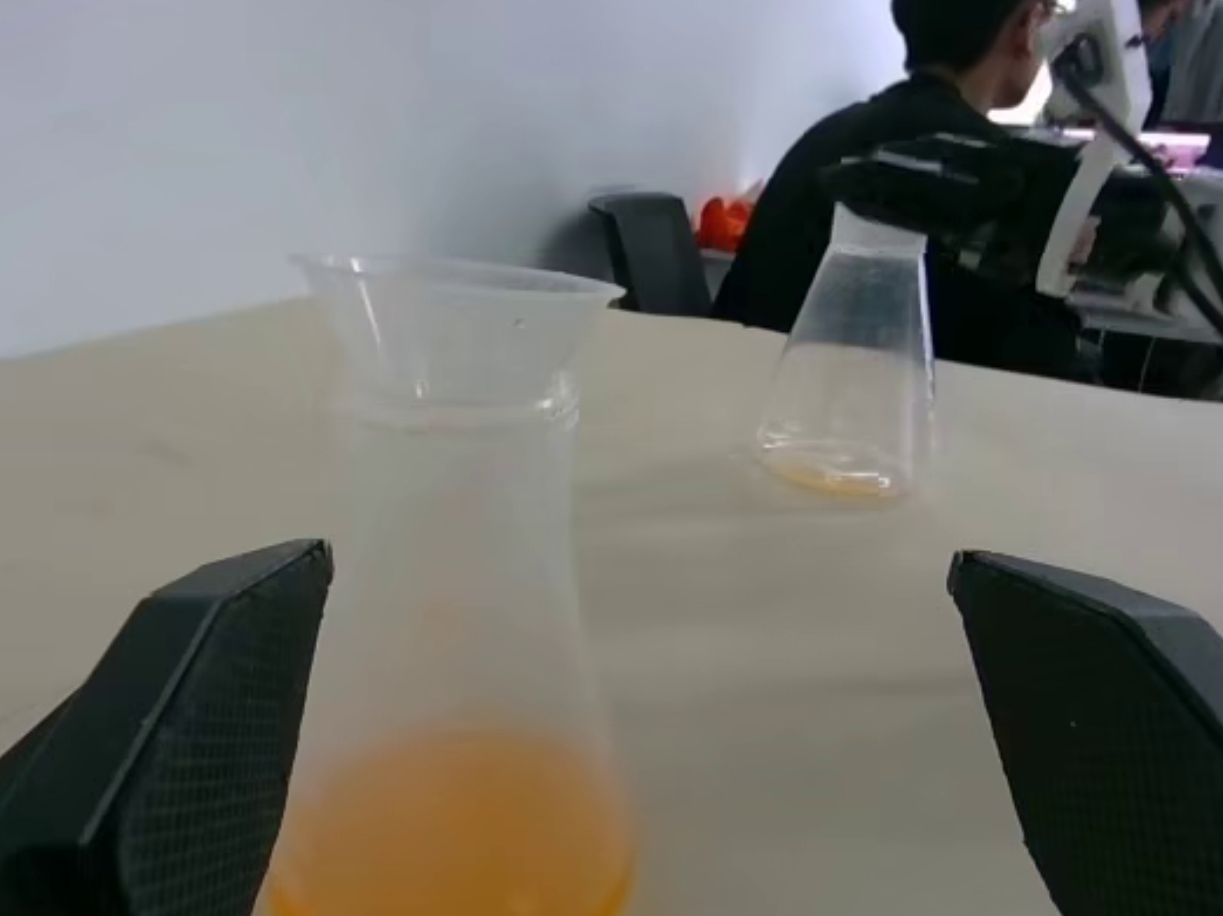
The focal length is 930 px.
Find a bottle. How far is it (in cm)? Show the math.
Pixel: (846, 422)
Opposite edges: (792, 334), (931, 385)
Size in the image = √((931 − 792)² + (385 − 334)²) = 148 px
True size ≈ 7.8 cm
Distance from the camera = focal length × true size ÷ size in the image = 930 × 7.8 ÷ 148 = 49.0 cm
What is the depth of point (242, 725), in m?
0.075
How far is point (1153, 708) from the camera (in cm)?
6.8
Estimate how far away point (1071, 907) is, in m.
0.078
